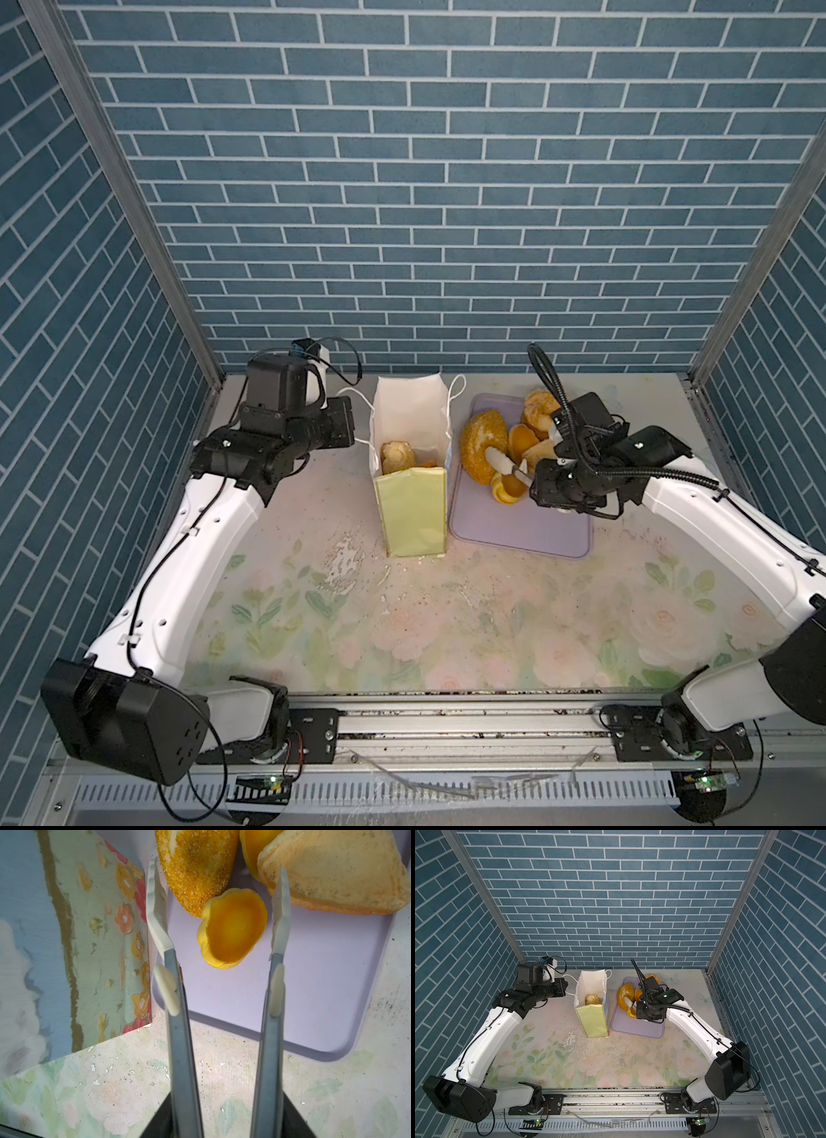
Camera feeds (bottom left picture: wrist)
Are my finger tips less than 10 cm off from the small orange cup-shaped pastry seen at x=232, y=930?
no

The seeded loaf seen at x=196, y=848, left of the hand or right of it?
left

The triangular turnover seen at x=339, y=863, the paper bag seen at x=14, y=924: which is nearer to the fingertips?
paper bag

how much distance between gripper fingers and the lavender tray seen at x=313, y=999
(in cm)
18.9

The seeded loaf seen at x=196, y=848 is how far from the camera, in cm?
20.3

